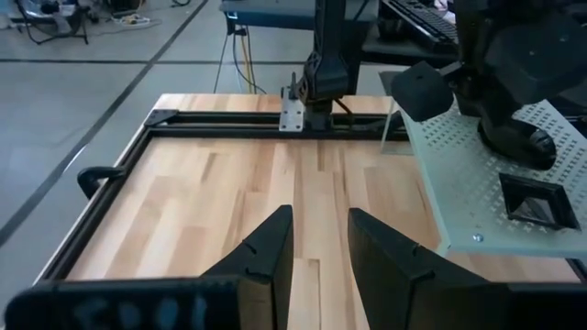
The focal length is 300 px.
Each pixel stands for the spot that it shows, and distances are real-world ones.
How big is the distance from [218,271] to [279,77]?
2710mm

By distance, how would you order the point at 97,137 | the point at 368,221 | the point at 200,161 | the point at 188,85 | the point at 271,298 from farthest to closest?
1. the point at 188,85
2. the point at 97,137
3. the point at 200,161
4. the point at 368,221
5. the point at 271,298

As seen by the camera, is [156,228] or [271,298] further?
[156,228]

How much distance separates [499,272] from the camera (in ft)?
1.38

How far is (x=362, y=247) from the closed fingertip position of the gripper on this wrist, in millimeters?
24

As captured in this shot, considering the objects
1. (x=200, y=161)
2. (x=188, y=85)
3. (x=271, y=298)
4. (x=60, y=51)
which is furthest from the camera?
(x=60, y=51)

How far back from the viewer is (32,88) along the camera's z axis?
8.230 feet

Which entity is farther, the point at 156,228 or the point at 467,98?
the point at 156,228

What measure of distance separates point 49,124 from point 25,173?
53.4cm

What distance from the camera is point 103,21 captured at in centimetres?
366.3

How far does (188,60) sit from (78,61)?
3.545 feet

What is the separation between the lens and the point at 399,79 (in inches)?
11.78

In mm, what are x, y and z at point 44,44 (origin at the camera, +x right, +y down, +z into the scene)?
(-2702, -1323, 3158)

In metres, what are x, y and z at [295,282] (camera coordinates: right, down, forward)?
(0.000, 0.160, 0.412)

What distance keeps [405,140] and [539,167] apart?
0.989ft

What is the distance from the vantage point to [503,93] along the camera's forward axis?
0.29 m

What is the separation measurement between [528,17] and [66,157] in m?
2.34

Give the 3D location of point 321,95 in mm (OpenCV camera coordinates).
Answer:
(47, -132, 546)

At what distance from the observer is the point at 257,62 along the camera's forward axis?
2848mm

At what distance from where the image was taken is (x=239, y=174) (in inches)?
22.27

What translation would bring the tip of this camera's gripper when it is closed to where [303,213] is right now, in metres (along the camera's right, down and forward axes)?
(0.002, 0.057, 0.390)

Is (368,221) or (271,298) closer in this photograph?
(271,298)

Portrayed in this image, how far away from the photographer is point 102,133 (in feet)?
6.76

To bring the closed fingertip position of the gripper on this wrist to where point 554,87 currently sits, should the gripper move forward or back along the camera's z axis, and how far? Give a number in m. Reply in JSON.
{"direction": "forward", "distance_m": 0.102}

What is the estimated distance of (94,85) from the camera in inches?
100.15

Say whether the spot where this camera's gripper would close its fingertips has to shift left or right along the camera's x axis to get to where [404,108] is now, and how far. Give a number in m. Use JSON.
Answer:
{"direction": "right", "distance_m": 0.096}

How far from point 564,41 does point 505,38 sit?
0.119 feet
